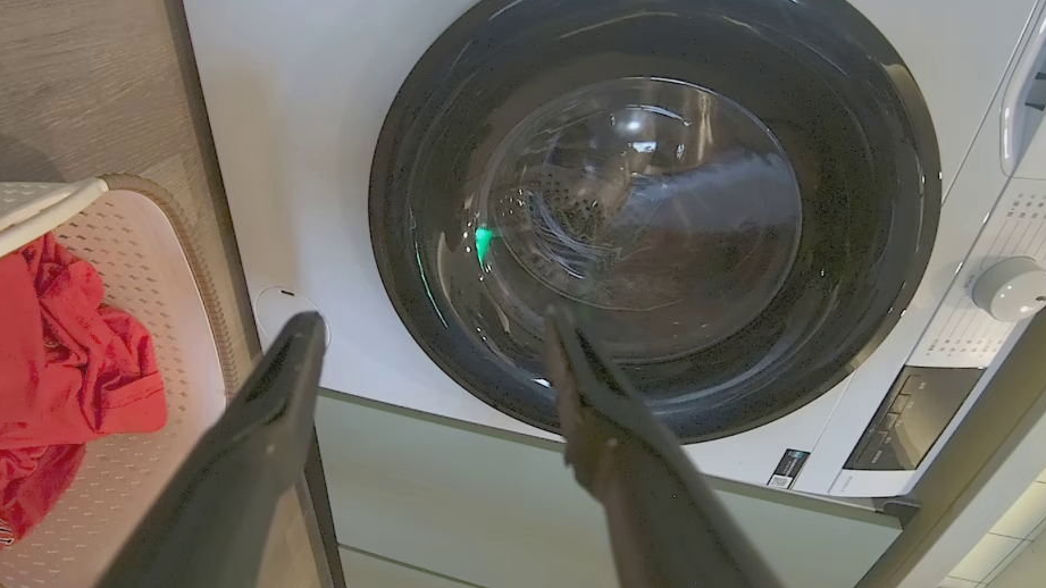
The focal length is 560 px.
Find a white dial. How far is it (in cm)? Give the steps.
Position in the image: (1013, 290)
Edge pixels: (992, 316), (1035, 262)
Size in the image = sqrt((1035 - 992)^2 + (316 - 262)^2) = 69 px
Real size: about 5.3 cm
Depth = focal length * real size / size in the image = 560 * 5.3 / 69 = 43.0 cm
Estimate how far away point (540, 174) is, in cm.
53.7
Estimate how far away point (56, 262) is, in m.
0.432
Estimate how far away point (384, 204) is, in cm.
54.2
